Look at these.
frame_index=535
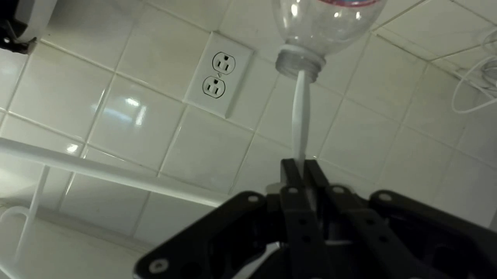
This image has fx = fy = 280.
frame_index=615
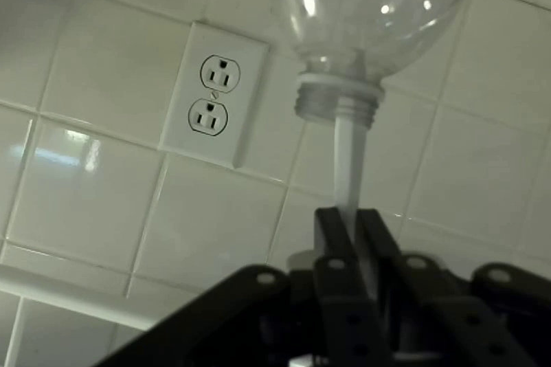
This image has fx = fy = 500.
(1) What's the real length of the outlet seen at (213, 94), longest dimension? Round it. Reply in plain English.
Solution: My estimate is 11 cm.
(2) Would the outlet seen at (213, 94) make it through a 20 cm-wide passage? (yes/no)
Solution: yes
